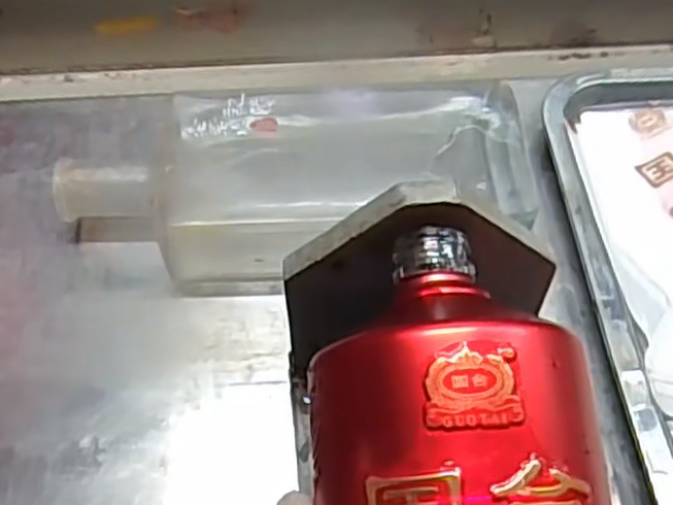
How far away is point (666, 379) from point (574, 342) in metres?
0.141

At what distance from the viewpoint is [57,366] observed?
0.353 m

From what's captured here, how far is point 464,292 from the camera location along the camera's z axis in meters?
0.239

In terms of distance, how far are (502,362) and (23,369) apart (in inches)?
9.74

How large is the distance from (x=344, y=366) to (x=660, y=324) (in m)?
0.198

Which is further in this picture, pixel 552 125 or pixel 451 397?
pixel 552 125

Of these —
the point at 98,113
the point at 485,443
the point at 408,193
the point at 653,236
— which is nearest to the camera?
the point at 485,443

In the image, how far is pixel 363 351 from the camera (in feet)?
0.732

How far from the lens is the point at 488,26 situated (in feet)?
1.610

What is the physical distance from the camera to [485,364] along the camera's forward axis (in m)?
0.196

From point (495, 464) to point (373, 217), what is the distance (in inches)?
3.63

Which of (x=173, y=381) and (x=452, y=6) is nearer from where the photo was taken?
(x=173, y=381)

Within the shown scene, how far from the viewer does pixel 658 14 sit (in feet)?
1.581

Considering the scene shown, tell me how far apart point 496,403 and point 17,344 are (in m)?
0.256

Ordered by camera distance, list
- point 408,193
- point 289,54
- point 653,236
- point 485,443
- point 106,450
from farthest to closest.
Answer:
point 289,54
point 653,236
point 106,450
point 408,193
point 485,443

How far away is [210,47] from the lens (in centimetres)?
49.3

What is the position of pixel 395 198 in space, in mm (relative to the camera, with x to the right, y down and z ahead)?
(19, -17, 246)

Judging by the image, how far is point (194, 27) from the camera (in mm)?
480

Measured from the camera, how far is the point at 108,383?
13.67 inches

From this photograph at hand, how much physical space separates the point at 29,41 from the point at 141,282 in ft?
0.691

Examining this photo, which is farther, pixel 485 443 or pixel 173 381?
pixel 173 381

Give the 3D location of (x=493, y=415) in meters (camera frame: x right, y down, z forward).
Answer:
(0.039, 0.041, 0.191)

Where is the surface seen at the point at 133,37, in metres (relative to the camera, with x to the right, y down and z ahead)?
(-0.131, -0.138, 0.488)
